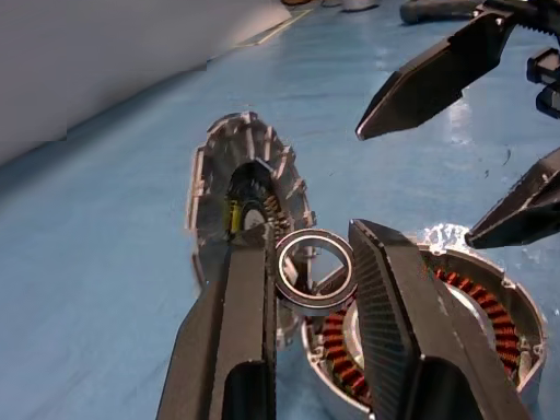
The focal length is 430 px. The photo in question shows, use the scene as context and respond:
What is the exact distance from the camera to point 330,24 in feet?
2.933

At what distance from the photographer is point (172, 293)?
0.271m

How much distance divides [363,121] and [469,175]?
0.170 m

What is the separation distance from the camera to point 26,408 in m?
0.216

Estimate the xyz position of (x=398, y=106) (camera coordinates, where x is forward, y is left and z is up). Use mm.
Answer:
(181, -50, 44)

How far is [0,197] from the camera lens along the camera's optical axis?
45.1cm

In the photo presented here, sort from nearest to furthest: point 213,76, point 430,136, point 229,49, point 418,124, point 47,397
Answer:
1. point 418,124
2. point 47,397
3. point 430,136
4. point 213,76
5. point 229,49

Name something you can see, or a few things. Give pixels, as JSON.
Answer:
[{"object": "shiny steel ring", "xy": [312, 269]}]

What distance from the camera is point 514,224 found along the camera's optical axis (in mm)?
128

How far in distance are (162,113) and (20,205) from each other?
9.18 inches

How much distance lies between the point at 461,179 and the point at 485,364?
0.277 meters

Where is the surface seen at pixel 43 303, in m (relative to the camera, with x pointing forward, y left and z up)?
(0.286, 0.158, -0.063)

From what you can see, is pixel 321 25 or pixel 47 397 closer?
pixel 47 397

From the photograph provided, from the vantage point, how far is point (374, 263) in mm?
83

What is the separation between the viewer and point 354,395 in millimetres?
161

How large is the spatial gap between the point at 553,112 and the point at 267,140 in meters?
0.119

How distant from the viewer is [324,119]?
463mm

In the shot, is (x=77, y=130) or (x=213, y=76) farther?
(x=213, y=76)
